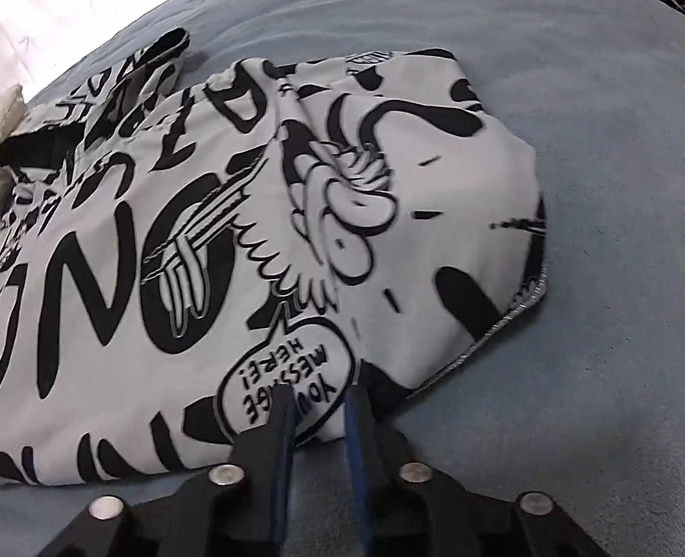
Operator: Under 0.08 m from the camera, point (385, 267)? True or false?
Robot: false
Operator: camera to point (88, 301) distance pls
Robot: about 0.178 m
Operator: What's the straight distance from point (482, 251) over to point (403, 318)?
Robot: about 0.036 m
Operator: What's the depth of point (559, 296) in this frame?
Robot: about 0.144 m
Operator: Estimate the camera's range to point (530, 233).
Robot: about 0.132 m
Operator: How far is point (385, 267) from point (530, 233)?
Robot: about 0.056 m
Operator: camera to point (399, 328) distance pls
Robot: about 0.134 m
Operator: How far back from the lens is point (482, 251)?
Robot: about 0.131 m
